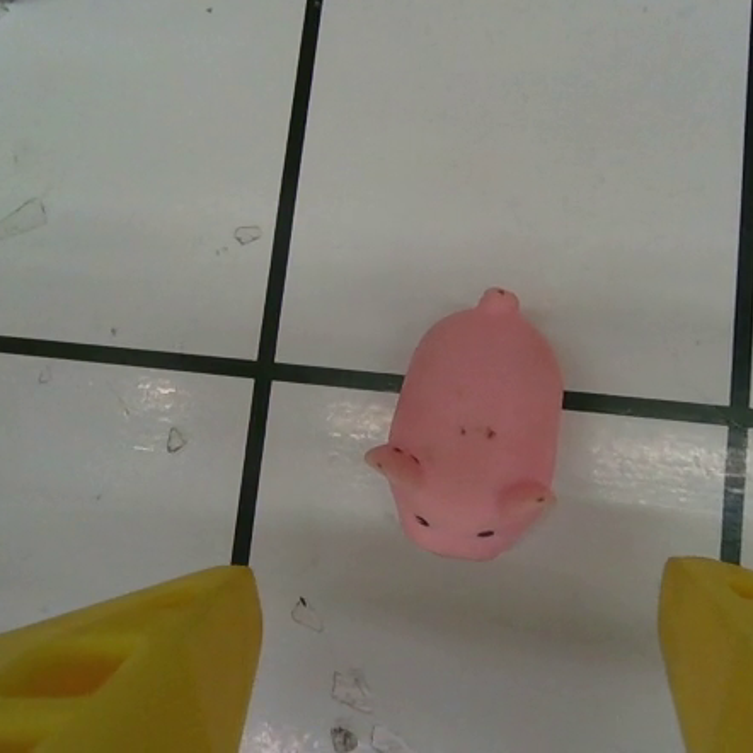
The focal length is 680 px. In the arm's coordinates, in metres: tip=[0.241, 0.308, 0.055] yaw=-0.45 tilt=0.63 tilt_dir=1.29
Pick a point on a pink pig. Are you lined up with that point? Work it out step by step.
Pink pig: at (467, 462)
Spot straight below the gripper: (476, 566)
Gap right in the image ≈ 0.000 m
Gap up in the image ≈ 0.019 m
Image right, in the arm's axes = (cos(yaw), sin(yaw)) = (cos(-0.45), sin(-0.45)) = (0.900, -0.435)
Image up, in the arm's axes = (-sin(yaw), cos(yaw)) = (0.435, 0.900)
Move = gap right · image right + gap up · image up = 0.000 · (0.900, -0.435) + 0.019 · (0.435, 0.900) = (0.008, 0.017) m
New position = tip + move = (0.241, 0.308) + (0.008, 0.017) = (0.249, 0.325) m
Distance to move = √(0.008² + 0.017²) = 0.019 m
Lined up (within 0.02 m)? 0.019 < 0.02, so yes
